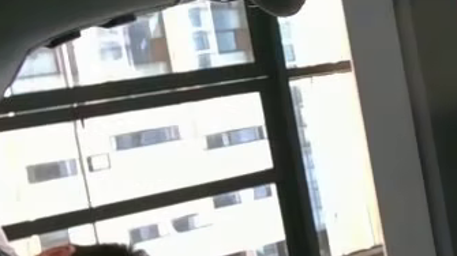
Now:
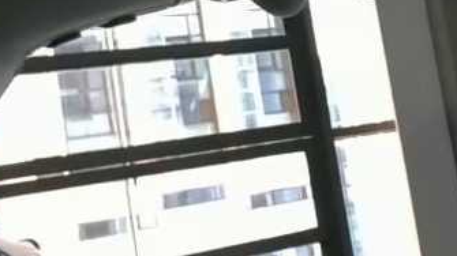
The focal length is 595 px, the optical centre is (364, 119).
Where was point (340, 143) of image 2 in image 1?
[295, 83]
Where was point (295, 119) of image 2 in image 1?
[249, 58]
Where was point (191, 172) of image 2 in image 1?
[143, 113]
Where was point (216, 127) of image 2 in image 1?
[168, 67]
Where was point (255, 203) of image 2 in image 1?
[211, 144]
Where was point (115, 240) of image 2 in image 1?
[66, 182]
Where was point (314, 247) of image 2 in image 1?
[270, 187]
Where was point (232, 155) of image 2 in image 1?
[186, 96]
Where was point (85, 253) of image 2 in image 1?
[34, 197]
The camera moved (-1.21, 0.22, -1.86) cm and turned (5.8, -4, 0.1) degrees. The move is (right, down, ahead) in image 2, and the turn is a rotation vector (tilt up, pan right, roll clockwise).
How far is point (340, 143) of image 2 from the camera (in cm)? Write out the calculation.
In image 1: (295, 83)
Lens distortion: small
With the camera's turn undone = (295, 83) rotated by (-5.8, 4, -0.1) degrees = (337, 143)
Shift in x = 337 - 340 = -3 px, too small to triangulate
Estimated depth ≈ 279.9 cm
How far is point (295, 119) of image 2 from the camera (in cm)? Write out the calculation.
In image 1: (249, 58)
Lens distortion: small
With the camera's turn undone = (249, 58) rotated by (-5.8, 4, -0.1) degrees = (292, 119)
Shift in x = 292 - 295 = -3 px, too small to triangulate
Estimated depth ≈ 277.3 cm
